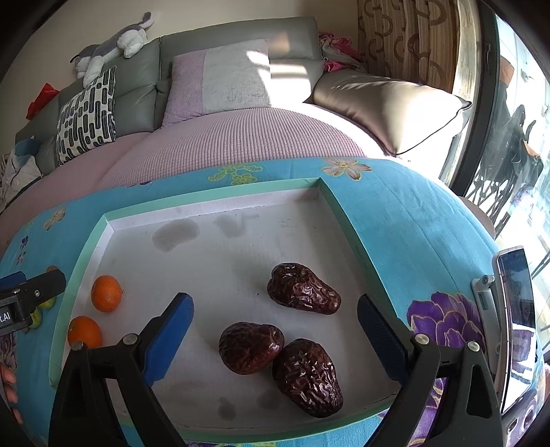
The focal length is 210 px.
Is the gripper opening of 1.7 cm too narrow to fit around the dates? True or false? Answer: True
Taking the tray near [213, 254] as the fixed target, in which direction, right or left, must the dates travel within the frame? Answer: Left
